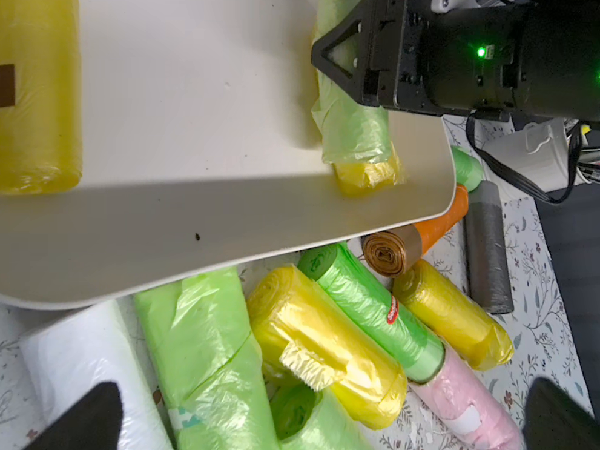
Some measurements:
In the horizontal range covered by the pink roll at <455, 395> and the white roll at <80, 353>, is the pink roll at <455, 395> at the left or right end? right
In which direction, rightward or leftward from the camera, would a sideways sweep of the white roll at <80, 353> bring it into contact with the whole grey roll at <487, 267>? rightward
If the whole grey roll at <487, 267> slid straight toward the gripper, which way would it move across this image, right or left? left
